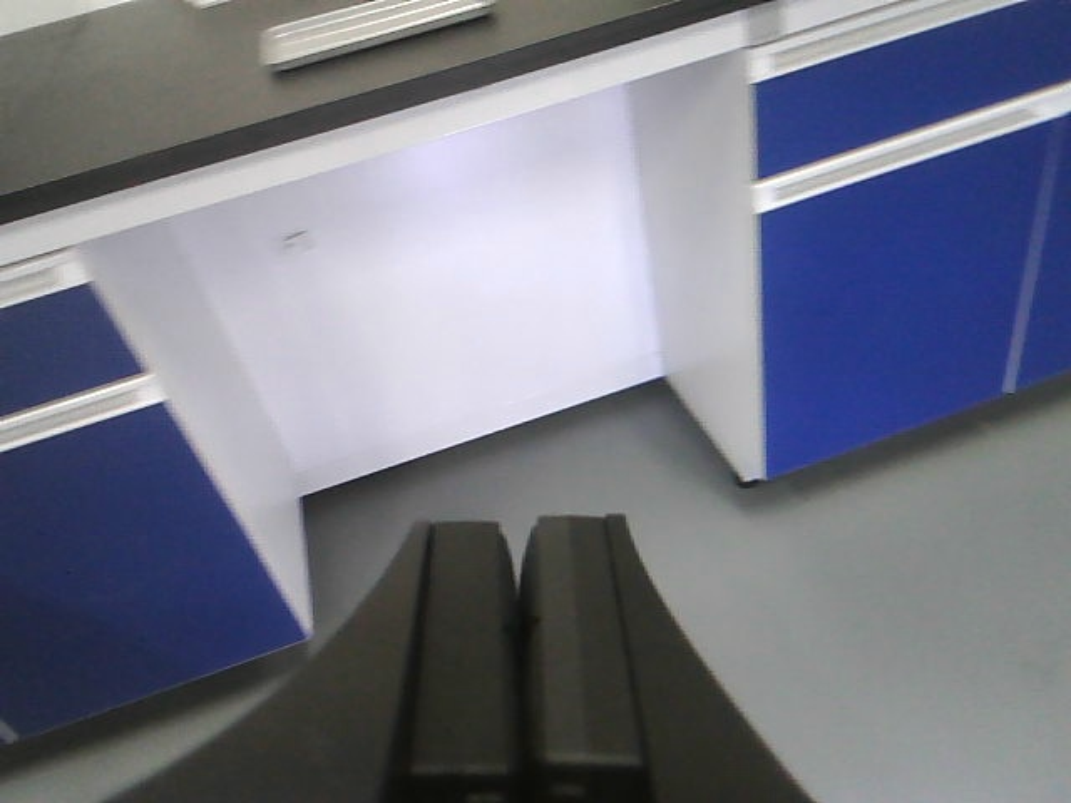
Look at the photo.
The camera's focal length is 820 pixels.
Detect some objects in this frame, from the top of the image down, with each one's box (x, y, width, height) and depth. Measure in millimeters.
1. blue cabinet: [755, 0, 316, 177]; 875 mm
2. blue cabinet: [760, 125, 291, 352]; 1041 mm
3. blue cabinet: [0, 405, 305, 331]; 959 mm

